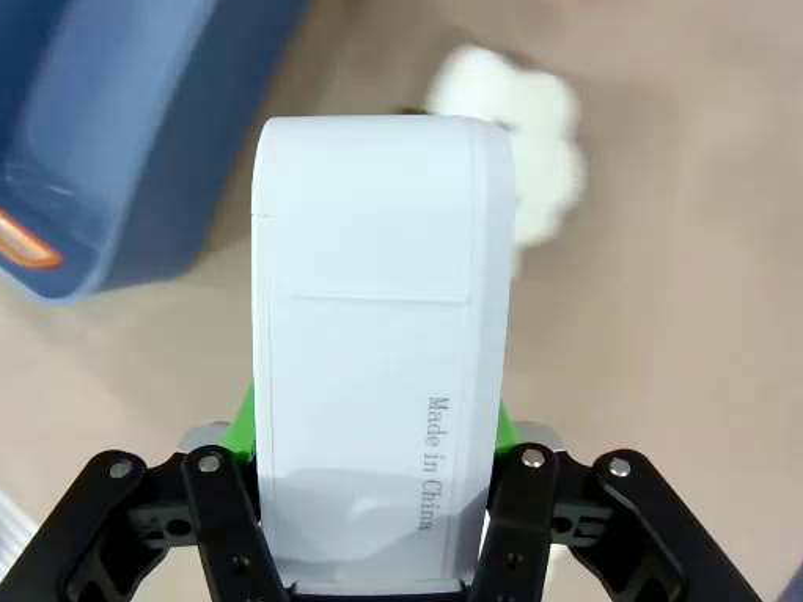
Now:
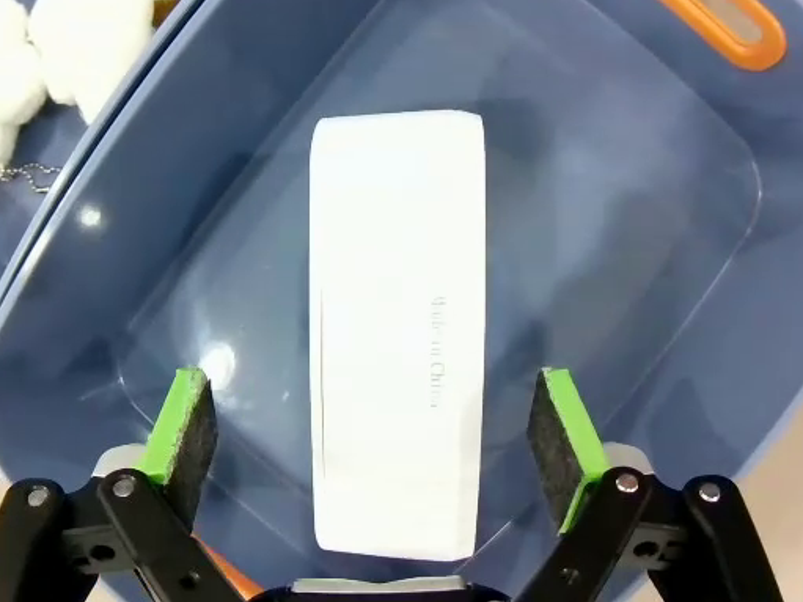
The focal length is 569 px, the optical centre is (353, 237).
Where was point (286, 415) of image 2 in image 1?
[88, 161]
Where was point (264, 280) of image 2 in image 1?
[72, 88]
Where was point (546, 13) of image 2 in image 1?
out of view
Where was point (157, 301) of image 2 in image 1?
[25, 125]
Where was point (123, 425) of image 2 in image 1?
[3, 193]
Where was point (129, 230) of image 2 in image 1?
out of view
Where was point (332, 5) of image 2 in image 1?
out of view
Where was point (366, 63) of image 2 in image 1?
out of view
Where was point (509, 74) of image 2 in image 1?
out of view
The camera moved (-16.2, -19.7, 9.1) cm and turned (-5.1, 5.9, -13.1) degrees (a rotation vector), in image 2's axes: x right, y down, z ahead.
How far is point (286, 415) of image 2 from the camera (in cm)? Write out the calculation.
In image 1: (88, 161)
Lens distortion: too large to triangulate
Depth by eye ≈ 23.0 cm
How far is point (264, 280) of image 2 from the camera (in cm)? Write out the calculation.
In image 1: (72, 88)
Lens distortion: too large to triangulate
Depth by eye ≈ 23.1 cm
